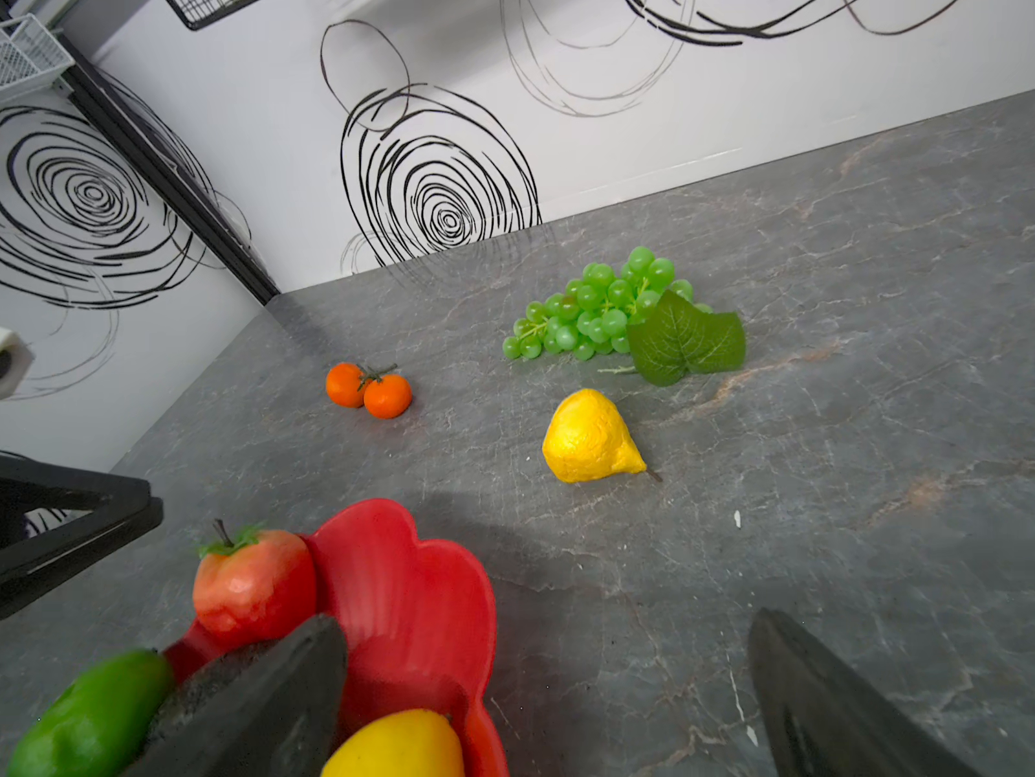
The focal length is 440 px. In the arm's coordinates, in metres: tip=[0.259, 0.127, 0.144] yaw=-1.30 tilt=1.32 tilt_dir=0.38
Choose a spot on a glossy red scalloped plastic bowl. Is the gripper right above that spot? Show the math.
Glossy red scalloped plastic bowl: pixel (409, 606)
Where the gripper would land: (669, 757)
Error right in the picture: about -0.132 m
Error up in the picture: about 0.071 m
Picture right, in the arm's axes = (cos(yaw), sin(yaw)) = (cos(-1.30), sin(-1.30)) = (0.267, -0.964)
Picture up, in the arm's axes = (-sin(yaw), cos(yaw)) = (0.964, 0.267)
Move = error right * picture right + error up * picture up = -0.132 * (0.267, -0.964) + 0.071 * (0.964, 0.267) = (0.033, 0.146) m
Goal = tip + move = (0.259, 0.127) + (0.033, 0.146) = (0.292, 0.273) m
Length of the move = sqrt(0.033^2 + 0.146^2) = 0.150 m
Lined up (within 0.02 m)? 0.150 >= 0.02, so no
